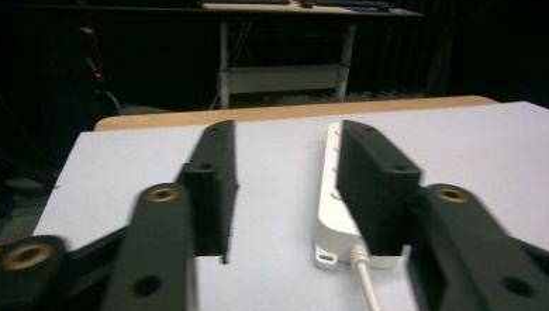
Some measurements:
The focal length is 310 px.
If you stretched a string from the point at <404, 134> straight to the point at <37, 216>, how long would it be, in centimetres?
Close to 142.4 centimetres.
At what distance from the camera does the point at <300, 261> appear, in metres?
Close to 0.241 metres.
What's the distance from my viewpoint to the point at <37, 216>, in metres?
Roughly 1.220 metres from the viewpoint.
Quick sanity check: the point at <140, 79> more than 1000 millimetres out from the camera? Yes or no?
yes
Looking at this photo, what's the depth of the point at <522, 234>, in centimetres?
I'd say 28.6 centimetres.
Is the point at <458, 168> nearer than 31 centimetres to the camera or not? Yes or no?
no
